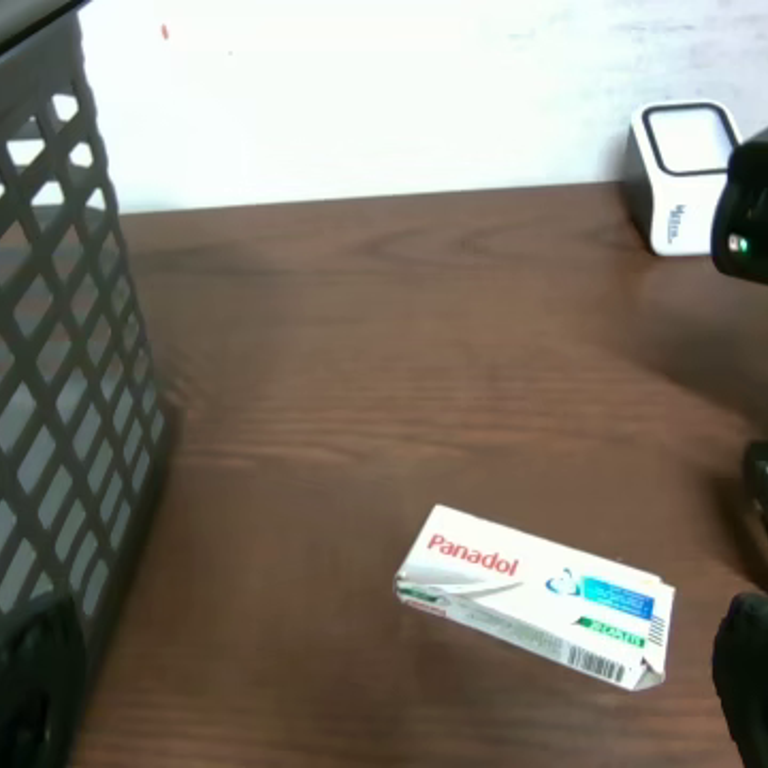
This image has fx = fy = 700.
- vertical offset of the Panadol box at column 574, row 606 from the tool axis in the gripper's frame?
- The up/down offset of the Panadol box at column 574, row 606 from the tool axis, in the end effector's frame, is 16.6 cm down.
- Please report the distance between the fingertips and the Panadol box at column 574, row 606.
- The gap between the jaw tips and the Panadol box is about 25.7 cm.
